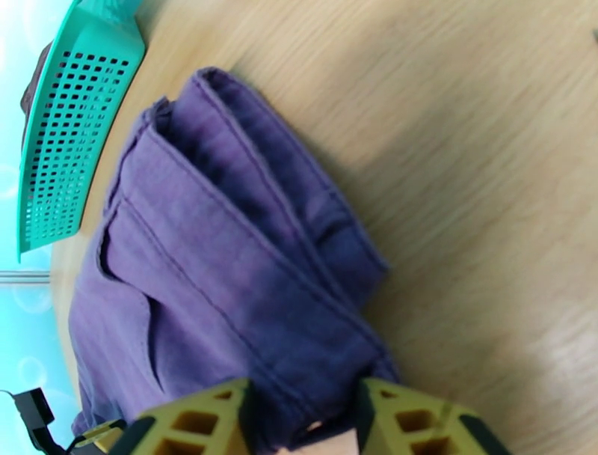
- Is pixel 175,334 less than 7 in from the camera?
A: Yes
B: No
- A: Yes
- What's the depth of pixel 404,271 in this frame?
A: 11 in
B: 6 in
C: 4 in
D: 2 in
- C: 4 in
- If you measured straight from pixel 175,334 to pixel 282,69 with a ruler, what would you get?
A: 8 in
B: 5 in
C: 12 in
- B: 5 in
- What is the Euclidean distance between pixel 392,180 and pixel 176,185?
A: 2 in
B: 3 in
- B: 3 in
